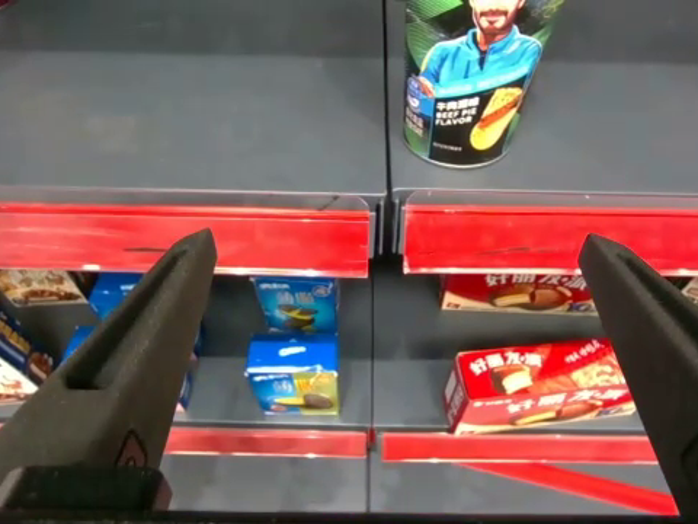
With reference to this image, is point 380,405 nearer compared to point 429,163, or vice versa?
point 429,163

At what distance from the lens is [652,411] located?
0.09 m

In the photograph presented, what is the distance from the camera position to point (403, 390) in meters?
0.56

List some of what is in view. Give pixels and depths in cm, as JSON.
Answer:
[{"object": "red shelf lip", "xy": [137, 235], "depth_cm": 25.9}, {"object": "green-black can", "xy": [476, 74], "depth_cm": 22.0}]

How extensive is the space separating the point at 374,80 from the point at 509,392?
1.057 ft

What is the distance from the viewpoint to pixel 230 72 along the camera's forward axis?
321 millimetres

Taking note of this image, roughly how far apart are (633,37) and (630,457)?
1.502ft

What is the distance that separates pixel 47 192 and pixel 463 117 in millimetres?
217

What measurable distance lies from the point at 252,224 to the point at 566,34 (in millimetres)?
263

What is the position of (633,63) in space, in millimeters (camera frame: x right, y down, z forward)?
(191, -133, 315)

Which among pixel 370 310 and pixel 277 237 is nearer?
pixel 277 237

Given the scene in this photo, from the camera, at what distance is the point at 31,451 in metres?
0.07

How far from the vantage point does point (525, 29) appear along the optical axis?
0.677ft

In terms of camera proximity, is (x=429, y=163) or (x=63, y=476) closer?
(x=63, y=476)

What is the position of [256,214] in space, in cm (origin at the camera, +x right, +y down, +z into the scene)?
(-4.7, -2.4, 25.1)

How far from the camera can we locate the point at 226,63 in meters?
0.33

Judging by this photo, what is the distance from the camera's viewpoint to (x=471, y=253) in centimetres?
25.4

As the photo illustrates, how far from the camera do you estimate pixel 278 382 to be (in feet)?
1.58
